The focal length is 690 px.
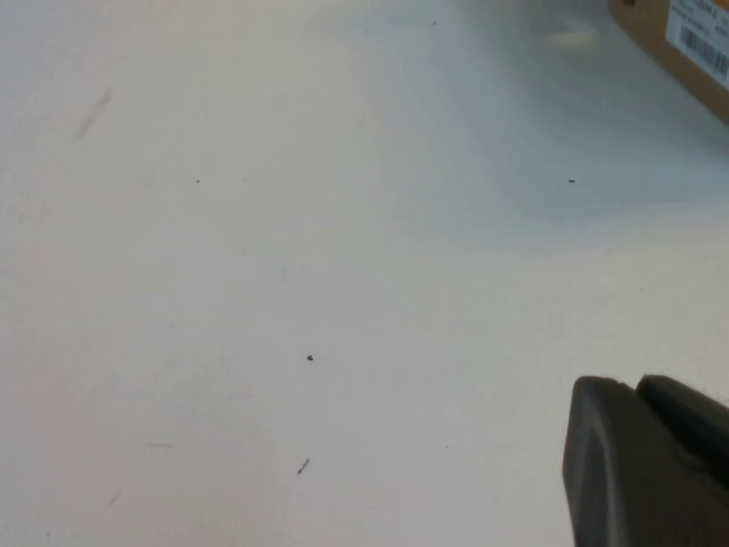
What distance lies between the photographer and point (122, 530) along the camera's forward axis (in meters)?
0.23

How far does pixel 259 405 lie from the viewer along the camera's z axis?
266mm

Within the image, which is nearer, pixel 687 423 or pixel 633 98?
pixel 687 423

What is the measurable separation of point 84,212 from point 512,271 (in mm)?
229

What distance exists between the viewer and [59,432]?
0.27 metres

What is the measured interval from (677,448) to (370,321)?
209 mm

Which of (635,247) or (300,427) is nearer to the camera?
(300,427)

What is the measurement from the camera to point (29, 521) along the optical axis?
23.9 centimetres

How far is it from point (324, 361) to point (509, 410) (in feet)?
0.25

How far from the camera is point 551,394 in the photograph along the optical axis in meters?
0.26

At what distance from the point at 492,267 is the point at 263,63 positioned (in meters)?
0.27

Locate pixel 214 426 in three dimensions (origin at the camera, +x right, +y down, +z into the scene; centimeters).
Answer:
(-5.5, 5.2, 26.1)

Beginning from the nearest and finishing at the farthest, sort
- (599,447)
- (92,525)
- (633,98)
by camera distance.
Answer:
(599,447) → (92,525) → (633,98)

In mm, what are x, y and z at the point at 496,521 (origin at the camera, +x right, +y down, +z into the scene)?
(43, 74, 222)

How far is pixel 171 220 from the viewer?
0.36m

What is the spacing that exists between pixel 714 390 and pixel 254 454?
0.548 ft

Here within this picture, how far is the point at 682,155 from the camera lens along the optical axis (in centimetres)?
35.8

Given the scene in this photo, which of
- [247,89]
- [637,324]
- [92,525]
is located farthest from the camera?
[247,89]

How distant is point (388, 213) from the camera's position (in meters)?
0.35

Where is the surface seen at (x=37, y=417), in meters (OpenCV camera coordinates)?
(-0.127, 0.050, 0.274)

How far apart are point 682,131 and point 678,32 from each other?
66mm

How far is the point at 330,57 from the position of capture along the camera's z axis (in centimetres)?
48.8

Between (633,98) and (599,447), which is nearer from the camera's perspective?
(599,447)
